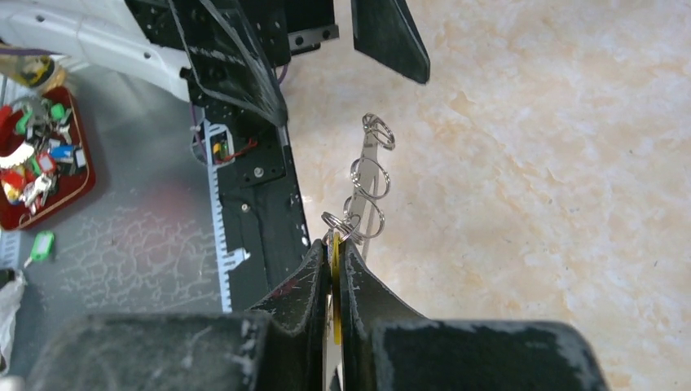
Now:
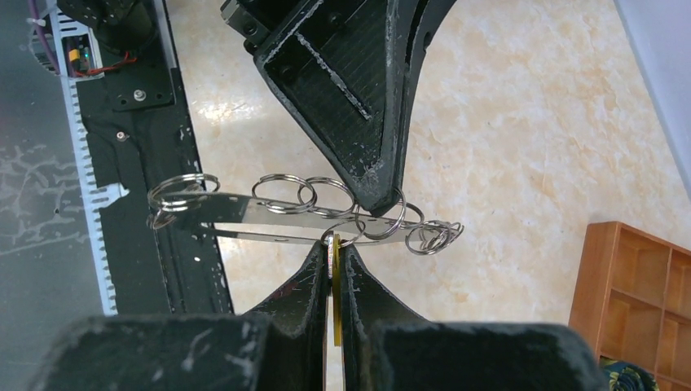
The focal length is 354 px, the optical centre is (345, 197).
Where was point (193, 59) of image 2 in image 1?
[301, 135]
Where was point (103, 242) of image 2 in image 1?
[230, 300]
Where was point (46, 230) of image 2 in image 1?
[192, 289]
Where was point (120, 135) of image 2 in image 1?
[244, 207]
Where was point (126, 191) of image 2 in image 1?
[248, 255]
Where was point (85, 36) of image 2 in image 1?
[225, 132]
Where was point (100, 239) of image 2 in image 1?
[228, 297]
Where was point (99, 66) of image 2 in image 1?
[232, 153]
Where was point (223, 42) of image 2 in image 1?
[325, 116]
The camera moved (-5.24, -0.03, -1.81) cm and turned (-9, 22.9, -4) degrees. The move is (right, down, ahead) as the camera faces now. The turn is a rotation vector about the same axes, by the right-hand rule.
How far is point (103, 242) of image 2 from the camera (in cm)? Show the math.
In image 1: (230, 300)
Lens distortion: small
With the camera's turn undone = (230, 300) rotated by (9, -22.9, 4) degrees = (40, 244)
Parallax in x = 40 − 103 = -63 px
Pixels from centre = 40 − 345 = -305 px
Depth = (focal length × move right − pixels from centre × move ahead) ÷ parallax = (354 × (-5.24) − (-305) × (-1.81)) ÷ (-63) = (-1854.96 − 552.05) ÷ (-63) = -2407.01 ÷ (-63) = 38.2 cm
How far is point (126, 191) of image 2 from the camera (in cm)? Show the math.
In image 1: (248, 255)
Lens distortion: small
With the camera's turn undone = (248, 255) rotated by (9, -22.9, 4) degrees = (66, 191)
Parallax in x = 66 − 126 = -60 px
Pixels from centre = 66 − 345 = -279 px
Depth = (focal length × move right − pixels from centre × move ahead) ÷ parallax = (354 × (-5.24) − (-279) × (-1.81)) ÷ (-60) = (-1854.96 − 504.99) ÷ (-60) = -2359.95 ÷ (-60) = 39.3 cm
